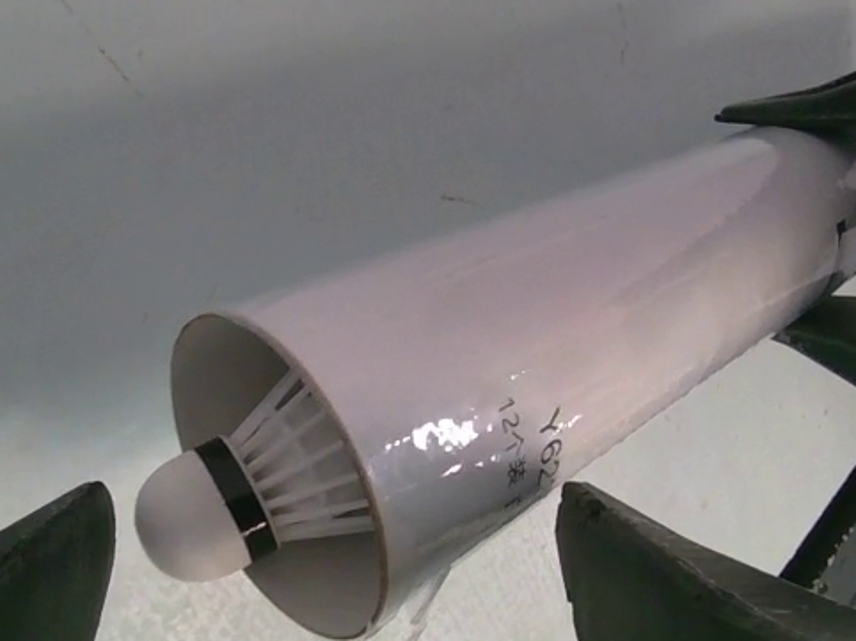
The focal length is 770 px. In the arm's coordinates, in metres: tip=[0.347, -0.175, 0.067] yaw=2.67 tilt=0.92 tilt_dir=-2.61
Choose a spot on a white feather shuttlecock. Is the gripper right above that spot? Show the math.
White feather shuttlecock: at (208, 512)
Where the gripper would land: (335, 498)
Error right in the picture: about -0.027 m
Error up in the picture: about 0.002 m
Picture right, in the arm's axes = (cos(yaw), sin(yaw)) = (cos(2.67), sin(2.67)) = (-0.891, 0.454)
Picture up, in the arm's axes = (-sin(yaw), cos(yaw)) = (-0.454, -0.891)
Move = error right * picture right + error up * picture up = -0.027 * (-0.891, 0.454) + 0.002 * (-0.454, -0.891) = (0.023, -0.014) m
New position = tip + move = (0.347, -0.175) + (0.023, -0.014) = (0.370, -0.189) m
Length of the move = sqrt(0.023^2 + (-0.014)^2) = 0.027 m
Lined up (within 0.02 m)? 0.027 >= 0.02, so no
